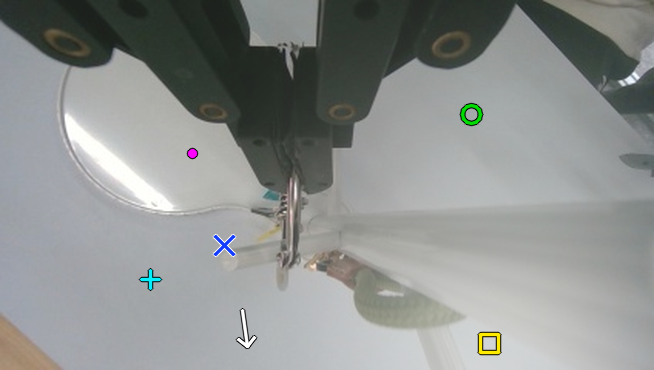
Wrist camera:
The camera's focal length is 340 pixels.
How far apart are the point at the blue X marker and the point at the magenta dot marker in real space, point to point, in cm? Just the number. 8
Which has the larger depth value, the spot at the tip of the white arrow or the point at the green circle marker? point at the green circle marker
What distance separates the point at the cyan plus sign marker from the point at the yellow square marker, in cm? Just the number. 29
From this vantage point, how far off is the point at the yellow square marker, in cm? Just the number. 29
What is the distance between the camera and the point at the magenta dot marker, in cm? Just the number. 26
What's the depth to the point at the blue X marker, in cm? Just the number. 26
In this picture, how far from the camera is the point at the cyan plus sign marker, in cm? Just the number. 25
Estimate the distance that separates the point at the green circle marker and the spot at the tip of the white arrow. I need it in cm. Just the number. 28
